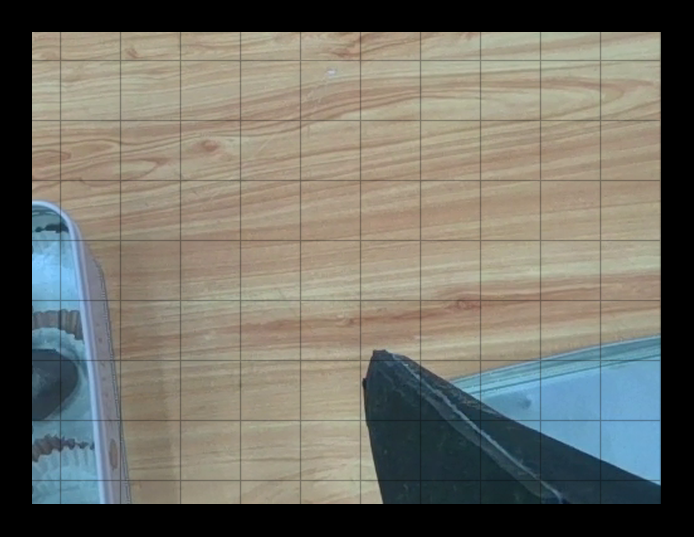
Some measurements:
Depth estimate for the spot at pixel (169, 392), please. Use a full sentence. The spot at pixel (169, 392) appears at a camera distance of 39.0 centimetres.
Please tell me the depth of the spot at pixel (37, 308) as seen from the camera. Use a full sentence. In camera coordinates, the spot at pixel (37, 308) has a depth of 37.8 centimetres.
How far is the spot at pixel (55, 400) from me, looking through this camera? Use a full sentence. The distance from the camera to the spot at pixel (55, 400) comes out to 35.9 centimetres.
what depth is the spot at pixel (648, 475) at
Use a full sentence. The photo places the spot at pixel (648, 475) at a depth of 39.0 centimetres.
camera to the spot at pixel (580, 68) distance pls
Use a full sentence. The spot at pixel (580, 68) lies at roughly 48.1 centimetres from the camera.
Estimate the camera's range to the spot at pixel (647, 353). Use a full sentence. From the viewpoint of this photo, the spot at pixel (647, 353) is 41.1 centimetres away.
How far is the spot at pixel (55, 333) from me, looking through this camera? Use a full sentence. The depth at the spot at pixel (55, 333) is 37.3 centimetres.
